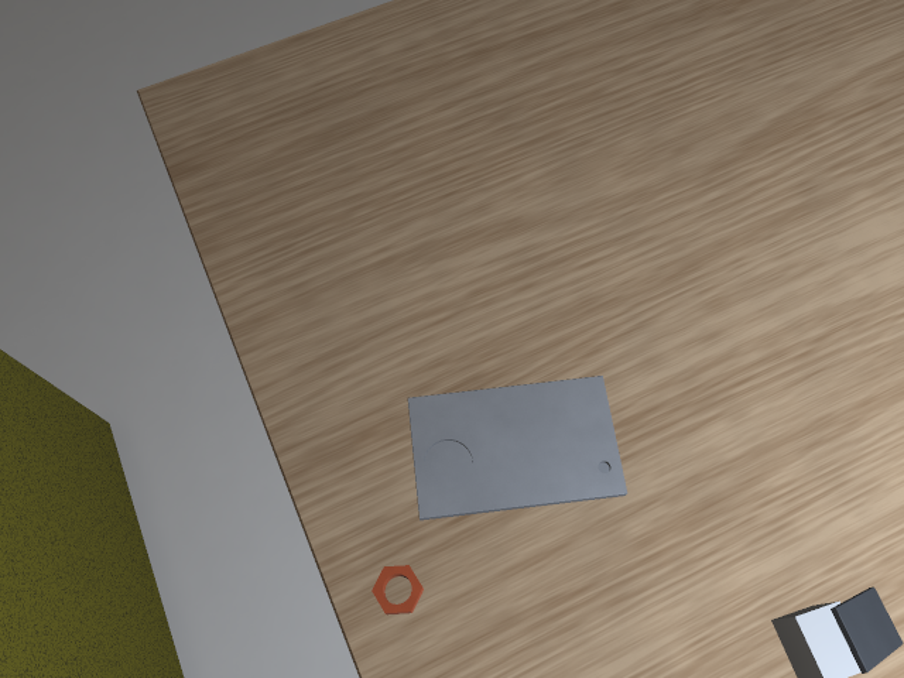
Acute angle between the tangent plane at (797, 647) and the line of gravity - 0°
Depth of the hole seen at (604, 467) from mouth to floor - 0.005 m
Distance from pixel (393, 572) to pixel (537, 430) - 0.155 m
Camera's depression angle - 66°
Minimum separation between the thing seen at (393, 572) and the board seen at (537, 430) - 0.035 m
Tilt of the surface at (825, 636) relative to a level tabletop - 0°
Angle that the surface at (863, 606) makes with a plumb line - 46°
